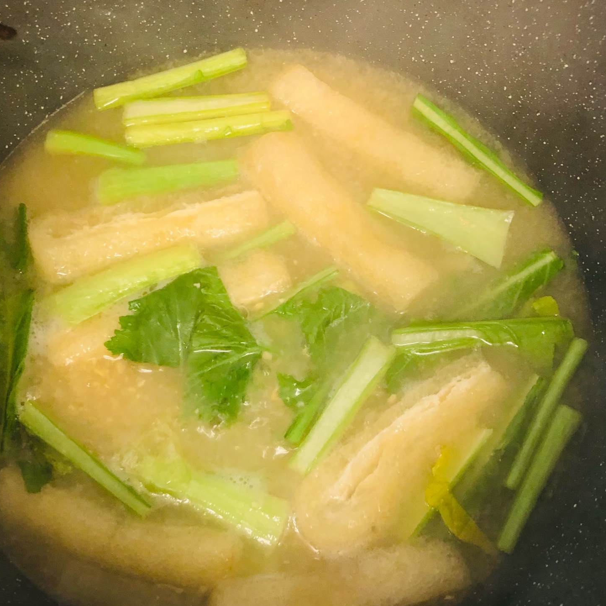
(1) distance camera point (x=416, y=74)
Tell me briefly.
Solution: Looking through the camera, point (x=416, y=74) is about 23.6 cm away.
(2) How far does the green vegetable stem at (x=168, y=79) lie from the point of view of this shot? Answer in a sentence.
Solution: Along the camera's viewing axis, the green vegetable stem at (x=168, y=79) is 23.3 cm out.
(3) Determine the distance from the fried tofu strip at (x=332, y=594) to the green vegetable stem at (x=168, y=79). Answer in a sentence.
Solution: The direct distance between the fried tofu strip at (x=332, y=594) and the green vegetable stem at (x=168, y=79) works out to 14.6 cm.
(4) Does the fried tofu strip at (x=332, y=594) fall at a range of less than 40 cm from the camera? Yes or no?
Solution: yes
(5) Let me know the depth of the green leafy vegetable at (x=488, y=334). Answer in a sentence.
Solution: From the lens, the green leafy vegetable at (x=488, y=334) is about 21.3 cm away.
